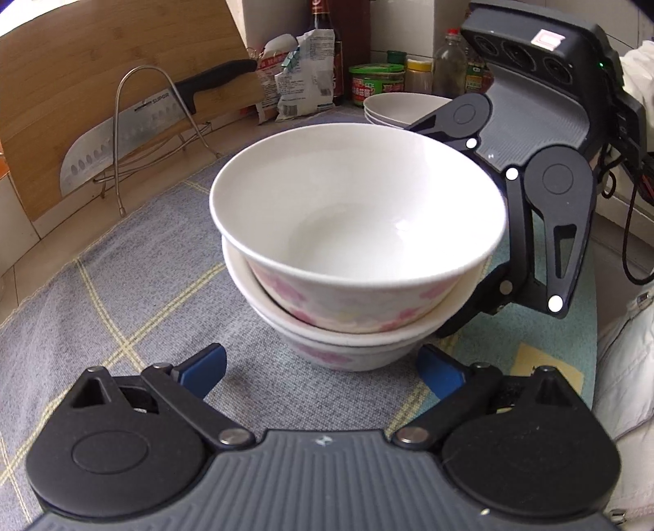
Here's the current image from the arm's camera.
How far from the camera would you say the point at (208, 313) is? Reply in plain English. Close to 18cm.
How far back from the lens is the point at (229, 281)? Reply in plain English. Its depth is about 20cm.
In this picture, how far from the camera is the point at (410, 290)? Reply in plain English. Approximately 8cm.
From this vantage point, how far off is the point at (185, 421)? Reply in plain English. Close to 7cm.
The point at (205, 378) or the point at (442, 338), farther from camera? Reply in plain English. That's the point at (442, 338).
